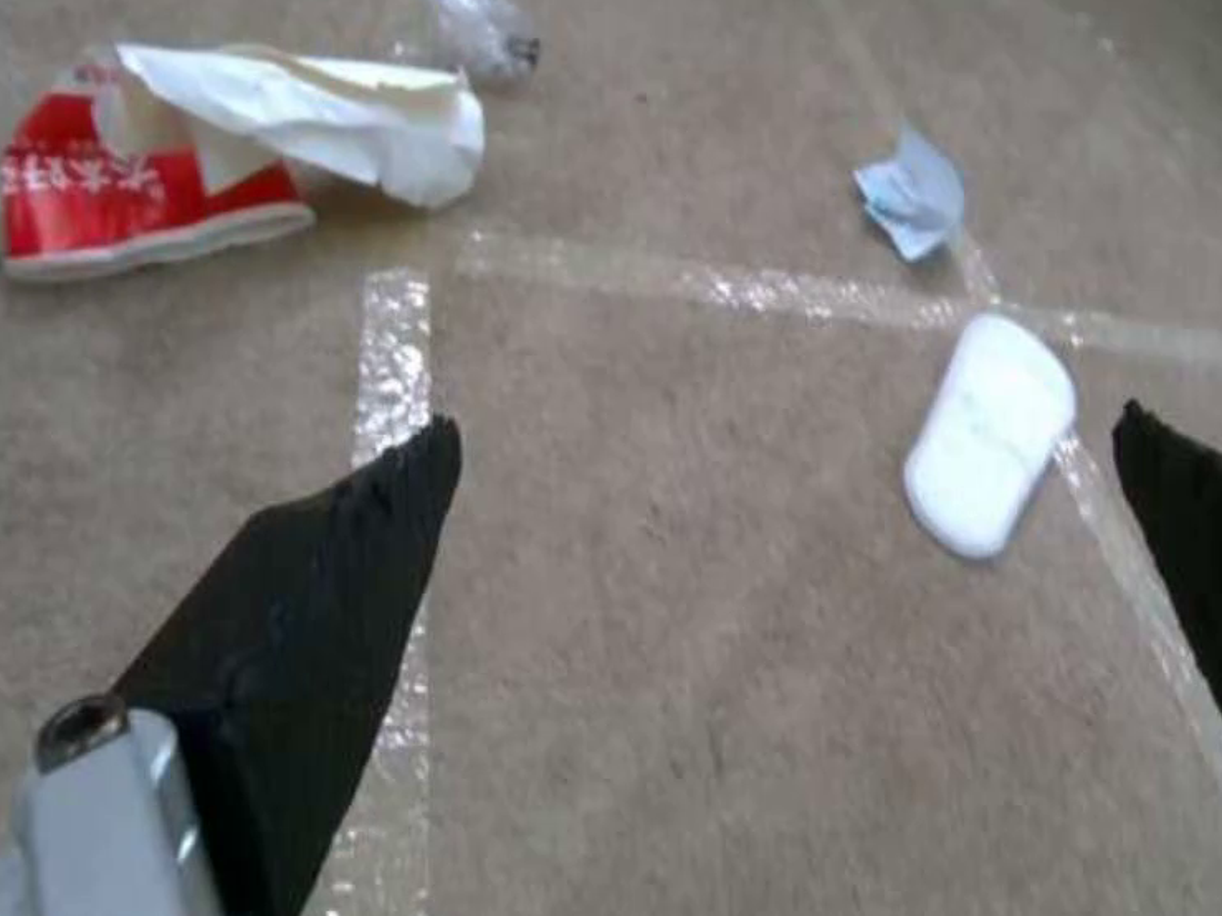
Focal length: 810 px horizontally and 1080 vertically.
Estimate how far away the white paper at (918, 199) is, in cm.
78.5
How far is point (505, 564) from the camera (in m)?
0.461
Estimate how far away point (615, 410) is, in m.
0.557
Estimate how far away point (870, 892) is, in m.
0.419
